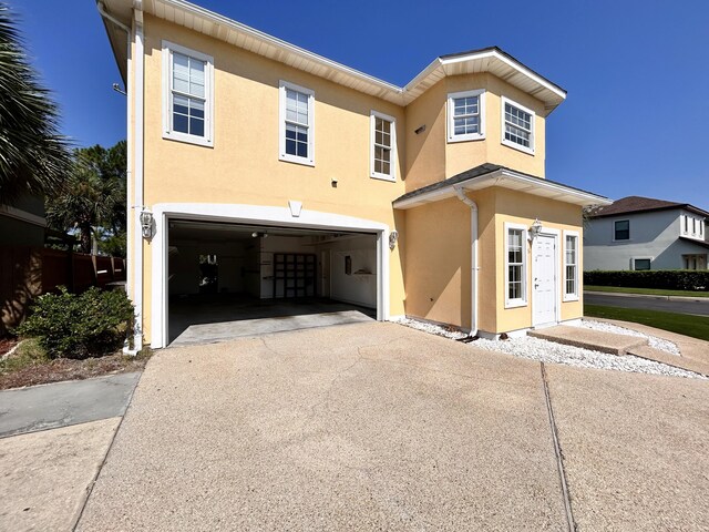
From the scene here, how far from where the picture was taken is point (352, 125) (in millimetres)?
8875

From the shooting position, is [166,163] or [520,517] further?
[166,163]

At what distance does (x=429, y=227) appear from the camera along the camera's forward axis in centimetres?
887

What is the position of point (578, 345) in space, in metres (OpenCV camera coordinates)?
(4.94, 1.75, 6.57)

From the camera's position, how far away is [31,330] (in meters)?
5.21

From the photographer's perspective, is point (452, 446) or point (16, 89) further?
point (16, 89)

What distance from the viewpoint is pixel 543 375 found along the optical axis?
4969 mm

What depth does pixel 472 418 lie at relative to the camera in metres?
3.57

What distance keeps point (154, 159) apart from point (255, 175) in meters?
2.06

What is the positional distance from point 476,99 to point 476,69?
30.0 inches

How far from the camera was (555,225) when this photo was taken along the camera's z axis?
27.5ft

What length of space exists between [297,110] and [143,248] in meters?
5.12

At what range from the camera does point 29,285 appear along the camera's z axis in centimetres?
726

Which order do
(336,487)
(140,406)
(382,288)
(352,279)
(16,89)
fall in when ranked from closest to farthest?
(336,487) → (140,406) → (16,89) → (382,288) → (352,279)

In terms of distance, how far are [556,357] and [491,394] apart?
268cm

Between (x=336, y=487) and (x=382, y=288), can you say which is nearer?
(x=336, y=487)

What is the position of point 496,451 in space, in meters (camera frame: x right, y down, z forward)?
(1.40, 1.82, 2.92)

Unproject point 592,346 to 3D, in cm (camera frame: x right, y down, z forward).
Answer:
(506, 171, 634)

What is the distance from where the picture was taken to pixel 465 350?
6316 millimetres

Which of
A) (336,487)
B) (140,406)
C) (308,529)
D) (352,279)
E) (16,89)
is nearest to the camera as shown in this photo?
(308,529)

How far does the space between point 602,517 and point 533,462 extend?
1.99 ft

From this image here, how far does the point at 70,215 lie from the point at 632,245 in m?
40.9

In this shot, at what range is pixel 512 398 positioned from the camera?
4.10m
